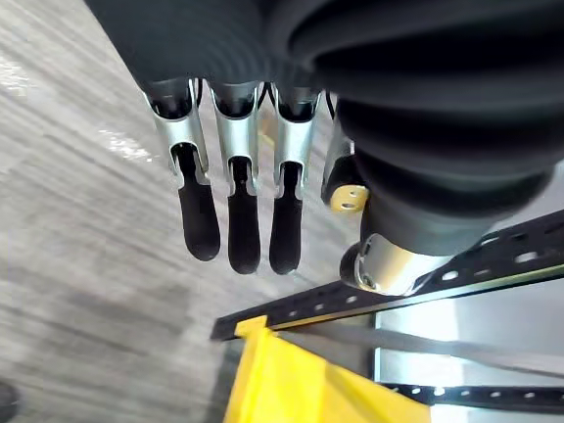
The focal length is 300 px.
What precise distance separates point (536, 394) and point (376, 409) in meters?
0.339

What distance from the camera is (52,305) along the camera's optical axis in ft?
1.649

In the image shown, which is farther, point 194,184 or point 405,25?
point 194,184

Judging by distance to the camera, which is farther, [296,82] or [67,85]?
[67,85]

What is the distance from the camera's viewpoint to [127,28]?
0.069 meters

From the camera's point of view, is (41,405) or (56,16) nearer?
(41,405)

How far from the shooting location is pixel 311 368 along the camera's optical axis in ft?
1.528

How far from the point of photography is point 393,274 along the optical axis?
0.327 feet

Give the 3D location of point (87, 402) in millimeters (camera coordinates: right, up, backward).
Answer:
(-313, -309, -475)

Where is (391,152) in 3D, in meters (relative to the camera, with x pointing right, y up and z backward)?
(0.022, 0.012, -0.059)

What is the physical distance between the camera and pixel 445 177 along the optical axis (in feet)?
0.190

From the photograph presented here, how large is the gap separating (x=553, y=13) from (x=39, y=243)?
0.675 metres

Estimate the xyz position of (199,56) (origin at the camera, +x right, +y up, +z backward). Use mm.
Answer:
(-21, 38, -76)

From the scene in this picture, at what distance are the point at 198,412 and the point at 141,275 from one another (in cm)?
28.3

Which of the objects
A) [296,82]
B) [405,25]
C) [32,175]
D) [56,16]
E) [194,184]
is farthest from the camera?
[56,16]

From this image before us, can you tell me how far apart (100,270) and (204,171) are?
0.553 meters

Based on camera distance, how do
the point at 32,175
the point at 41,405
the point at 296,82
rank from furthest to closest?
the point at 32,175, the point at 41,405, the point at 296,82

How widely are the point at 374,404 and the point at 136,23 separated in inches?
24.33

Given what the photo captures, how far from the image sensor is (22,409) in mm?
433

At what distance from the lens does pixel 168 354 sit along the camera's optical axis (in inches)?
22.12

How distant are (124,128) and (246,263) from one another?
2.300 feet

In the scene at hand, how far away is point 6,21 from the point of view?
66.2cm

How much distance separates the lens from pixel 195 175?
11.5cm
